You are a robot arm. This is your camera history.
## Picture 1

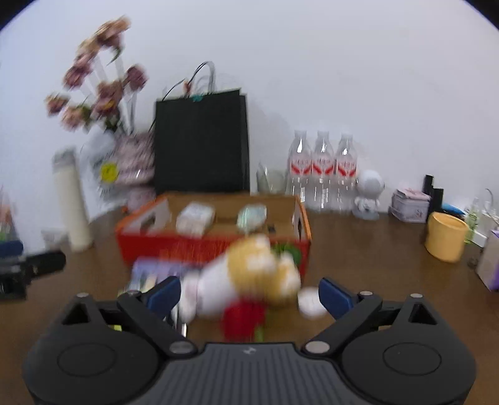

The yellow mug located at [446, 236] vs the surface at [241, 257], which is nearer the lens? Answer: The surface at [241, 257].
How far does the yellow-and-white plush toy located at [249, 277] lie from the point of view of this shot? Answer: Roughly 234 millimetres.
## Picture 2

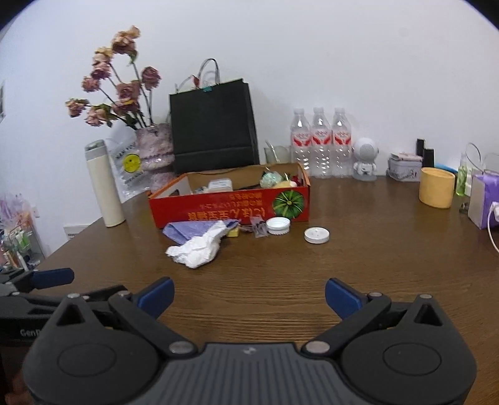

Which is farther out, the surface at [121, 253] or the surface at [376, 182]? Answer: The surface at [376, 182].
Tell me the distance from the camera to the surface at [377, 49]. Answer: Roughly 505 millimetres.
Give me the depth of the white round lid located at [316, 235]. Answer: Roughly 361 millimetres.
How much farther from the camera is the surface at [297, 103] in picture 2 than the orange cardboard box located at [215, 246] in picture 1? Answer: 312 millimetres.
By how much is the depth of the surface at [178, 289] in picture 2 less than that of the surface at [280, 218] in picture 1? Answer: 253 millimetres.
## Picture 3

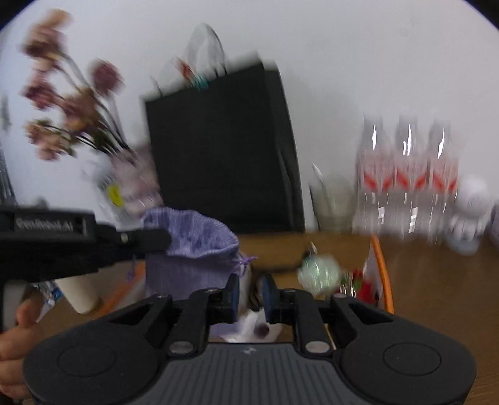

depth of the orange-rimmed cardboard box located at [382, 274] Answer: Roughly 225 millimetres.
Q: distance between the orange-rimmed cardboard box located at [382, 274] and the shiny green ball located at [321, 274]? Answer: Roughly 77 millimetres.
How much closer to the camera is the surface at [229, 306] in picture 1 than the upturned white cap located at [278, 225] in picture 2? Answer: 146 millimetres.
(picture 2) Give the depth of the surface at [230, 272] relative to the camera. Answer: Roughly 316 millimetres.
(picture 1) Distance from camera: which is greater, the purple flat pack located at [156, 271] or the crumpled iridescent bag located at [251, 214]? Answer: The crumpled iridescent bag.
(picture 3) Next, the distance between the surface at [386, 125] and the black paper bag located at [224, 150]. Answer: Roughly 265 millimetres.
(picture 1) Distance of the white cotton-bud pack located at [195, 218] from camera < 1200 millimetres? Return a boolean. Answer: True
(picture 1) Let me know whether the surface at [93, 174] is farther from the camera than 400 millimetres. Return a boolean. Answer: True
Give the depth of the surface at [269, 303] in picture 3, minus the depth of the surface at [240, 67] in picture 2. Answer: -526 millimetres.
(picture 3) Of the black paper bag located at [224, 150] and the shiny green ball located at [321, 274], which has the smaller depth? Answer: The shiny green ball.
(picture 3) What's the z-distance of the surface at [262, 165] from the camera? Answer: Roughly 309 millimetres.
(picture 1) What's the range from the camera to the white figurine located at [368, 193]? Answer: Roughly 564 millimetres.
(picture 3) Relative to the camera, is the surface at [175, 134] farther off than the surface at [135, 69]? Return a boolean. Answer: False
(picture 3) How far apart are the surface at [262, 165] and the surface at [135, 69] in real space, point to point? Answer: Roughly 413 millimetres.
